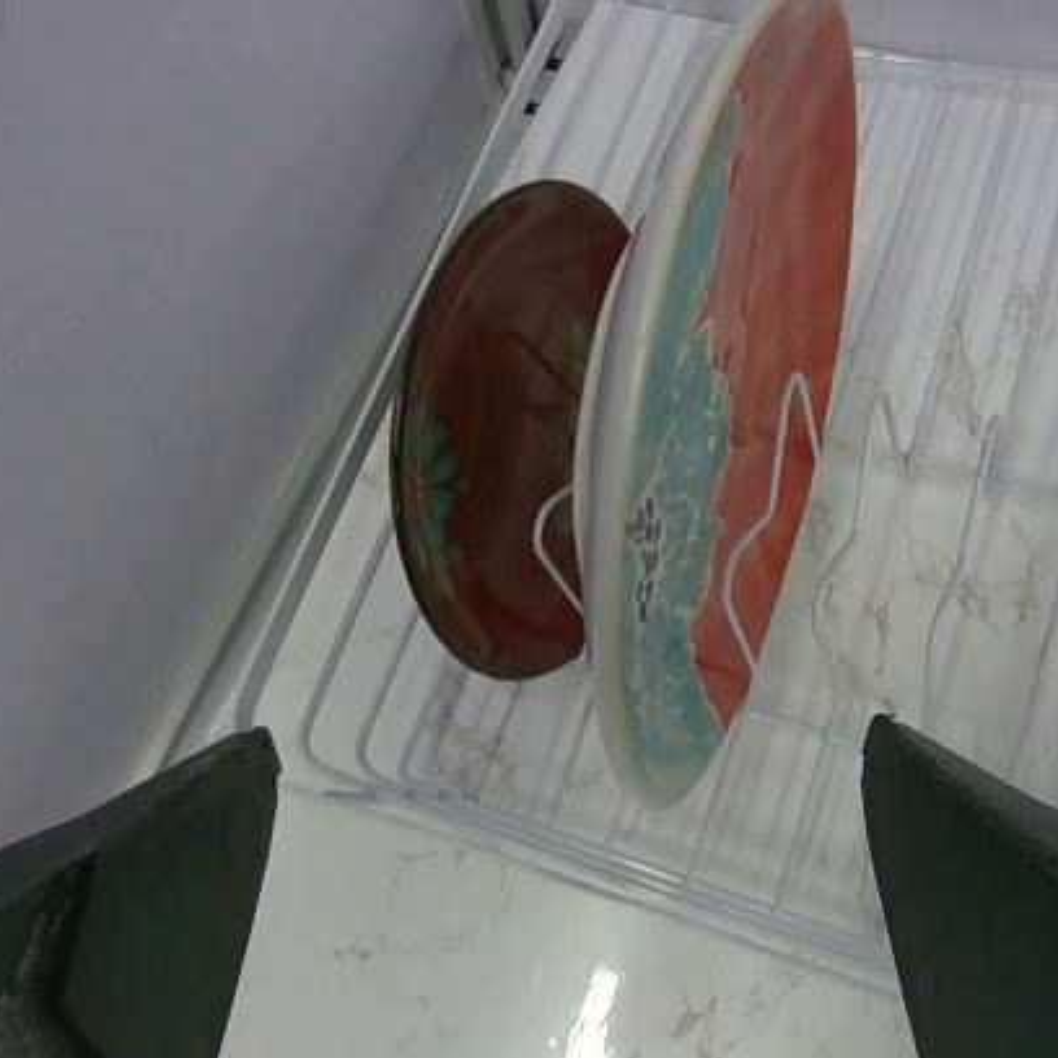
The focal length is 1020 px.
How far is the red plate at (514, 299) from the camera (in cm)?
29.9
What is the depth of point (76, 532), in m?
0.381
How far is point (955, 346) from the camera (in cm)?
41.0
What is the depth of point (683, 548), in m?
0.299
